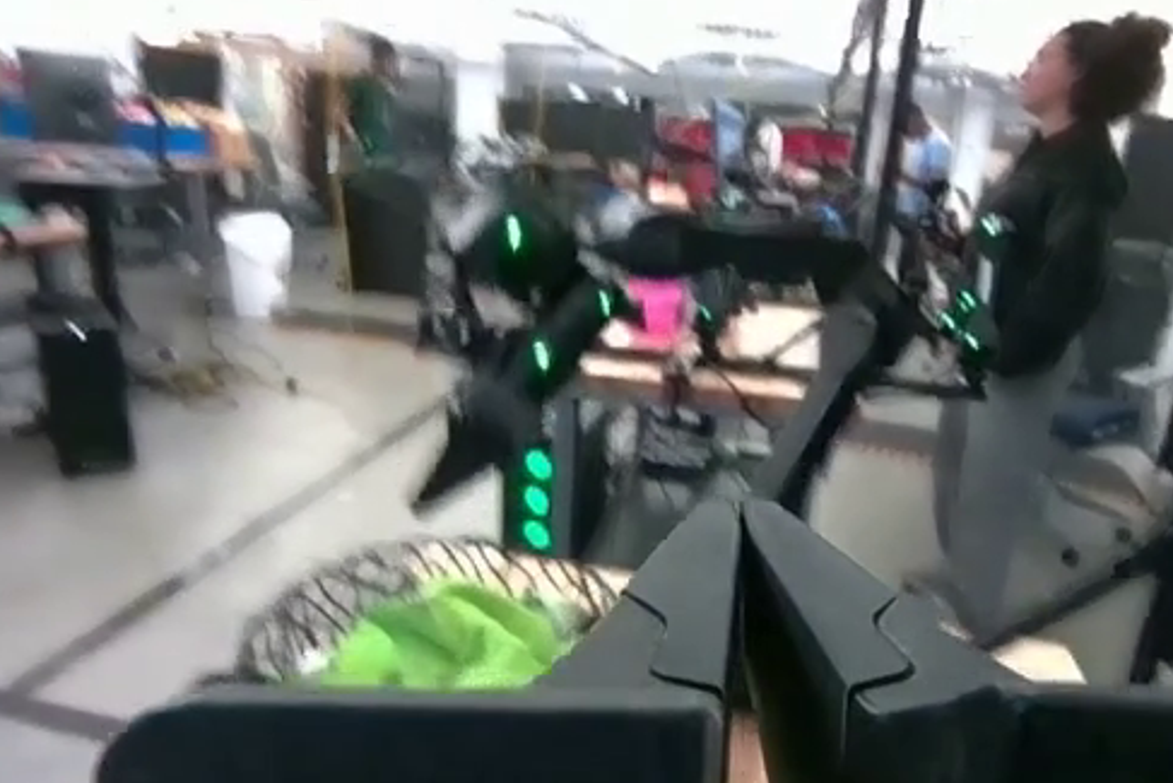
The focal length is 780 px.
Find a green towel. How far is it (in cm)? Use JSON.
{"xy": [461, 637], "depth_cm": 60.0}
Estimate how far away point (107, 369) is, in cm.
287.5
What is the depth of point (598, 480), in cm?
250.0
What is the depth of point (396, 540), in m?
2.675
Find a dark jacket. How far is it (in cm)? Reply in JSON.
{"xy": [1048, 205], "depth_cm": 179.4}
